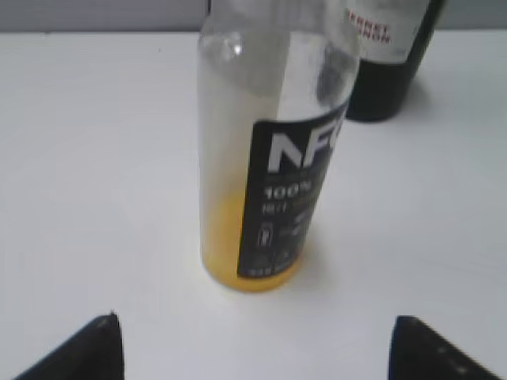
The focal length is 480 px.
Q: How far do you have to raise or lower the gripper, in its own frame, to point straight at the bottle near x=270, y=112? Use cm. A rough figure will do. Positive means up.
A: 5
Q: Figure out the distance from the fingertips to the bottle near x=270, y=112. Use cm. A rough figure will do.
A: 7
